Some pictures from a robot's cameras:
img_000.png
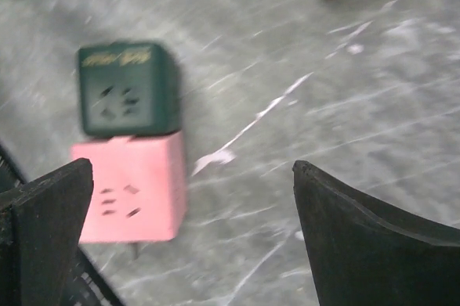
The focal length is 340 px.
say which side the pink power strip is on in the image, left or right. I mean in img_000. Left.
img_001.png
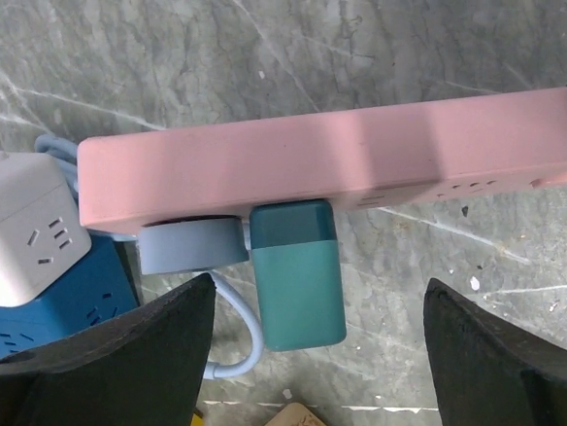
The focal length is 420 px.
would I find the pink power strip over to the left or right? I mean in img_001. Right.
